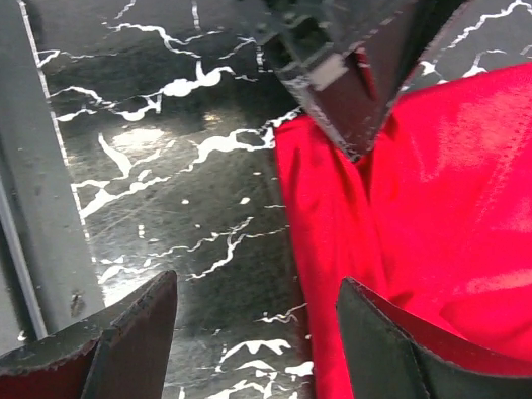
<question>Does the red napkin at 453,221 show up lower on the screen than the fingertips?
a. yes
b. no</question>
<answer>b</answer>
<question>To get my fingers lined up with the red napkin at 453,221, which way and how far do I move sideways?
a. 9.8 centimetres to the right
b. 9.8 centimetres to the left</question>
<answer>a</answer>
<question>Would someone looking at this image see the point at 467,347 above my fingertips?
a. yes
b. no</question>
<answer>b</answer>
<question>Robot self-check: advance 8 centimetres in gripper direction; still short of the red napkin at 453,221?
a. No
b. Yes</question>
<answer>a</answer>
